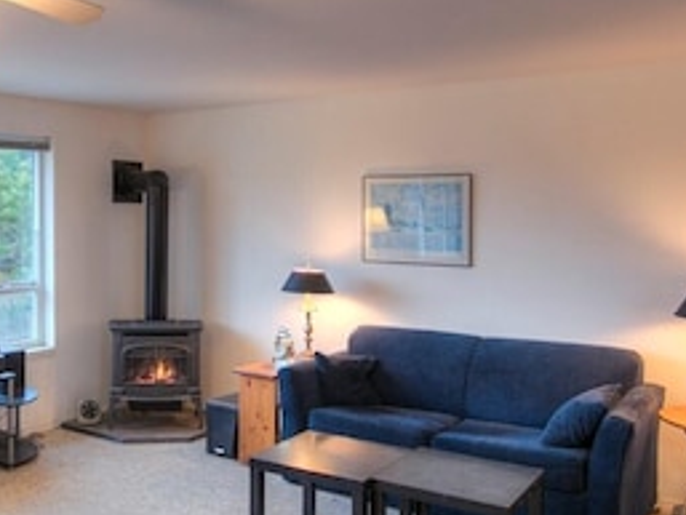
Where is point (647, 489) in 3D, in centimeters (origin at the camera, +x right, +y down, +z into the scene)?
(148, 117, 439)

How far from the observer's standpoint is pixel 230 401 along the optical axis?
516 cm

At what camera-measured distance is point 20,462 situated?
4687 millimetres

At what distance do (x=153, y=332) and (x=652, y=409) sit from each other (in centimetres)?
320

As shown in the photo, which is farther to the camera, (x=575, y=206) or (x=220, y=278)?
(x=220, y=278)

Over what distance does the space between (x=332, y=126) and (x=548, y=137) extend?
141cm

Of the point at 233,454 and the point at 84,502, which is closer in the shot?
the point at 84,502

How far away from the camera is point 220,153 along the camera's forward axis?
19.7ft

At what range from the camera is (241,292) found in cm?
597

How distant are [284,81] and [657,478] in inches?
120

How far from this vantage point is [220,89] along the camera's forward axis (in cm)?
512

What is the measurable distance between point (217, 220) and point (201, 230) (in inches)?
6.8

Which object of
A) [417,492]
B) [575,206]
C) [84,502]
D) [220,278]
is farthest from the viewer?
[220,278]

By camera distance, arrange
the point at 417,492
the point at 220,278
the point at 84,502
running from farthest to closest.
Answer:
the point at 220,278 → the point at 84,502 → the point at 417,492

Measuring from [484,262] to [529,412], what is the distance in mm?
947

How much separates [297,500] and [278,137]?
8.46 feet

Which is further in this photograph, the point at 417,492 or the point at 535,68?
the point at 535,68

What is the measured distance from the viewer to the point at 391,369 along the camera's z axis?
16.7 ft

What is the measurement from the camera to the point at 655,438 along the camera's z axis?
4501 millimetres

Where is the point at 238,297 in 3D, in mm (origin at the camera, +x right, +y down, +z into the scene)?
(-810, 304, 5980)

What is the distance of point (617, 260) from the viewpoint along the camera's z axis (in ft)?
15.7

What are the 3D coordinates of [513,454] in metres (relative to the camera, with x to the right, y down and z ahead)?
(0.78, 0.96, 4.09)

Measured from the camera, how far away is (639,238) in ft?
15.5
